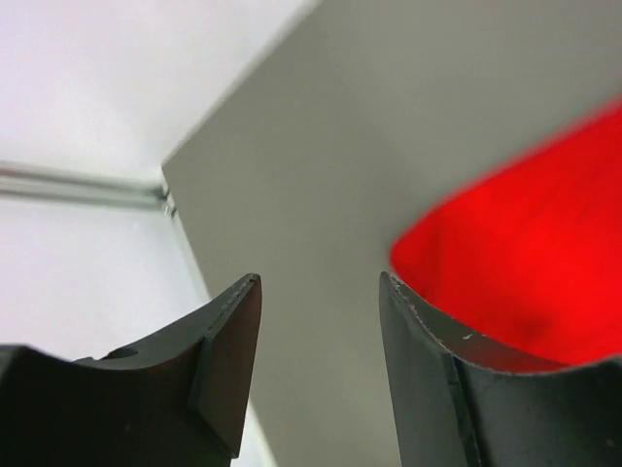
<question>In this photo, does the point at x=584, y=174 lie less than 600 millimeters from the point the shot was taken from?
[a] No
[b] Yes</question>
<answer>b</answer>
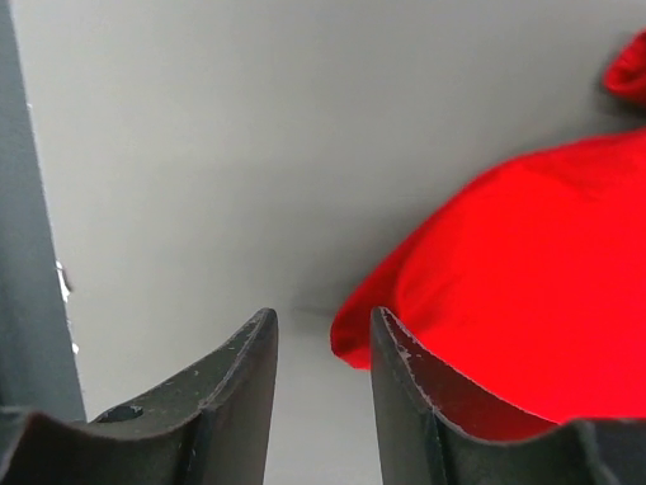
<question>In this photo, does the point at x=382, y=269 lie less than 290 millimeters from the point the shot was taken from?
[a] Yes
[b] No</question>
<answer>a</answer>
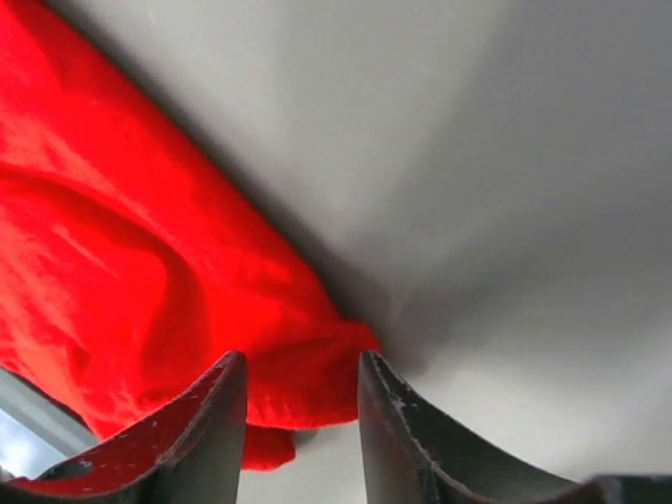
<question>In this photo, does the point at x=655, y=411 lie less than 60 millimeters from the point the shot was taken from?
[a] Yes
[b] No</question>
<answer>b</answer>
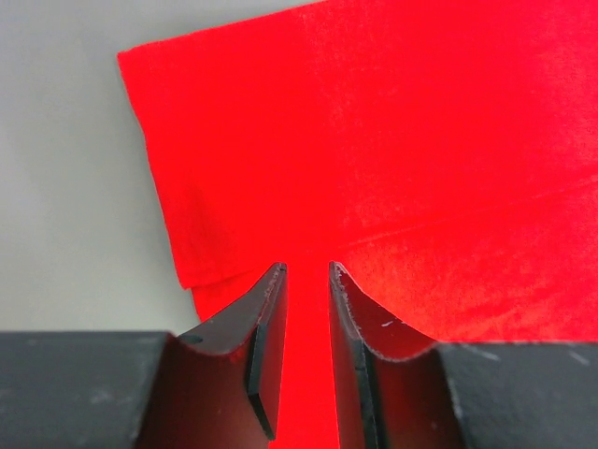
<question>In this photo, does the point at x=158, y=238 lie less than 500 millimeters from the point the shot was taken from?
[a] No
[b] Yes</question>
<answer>b</answer>
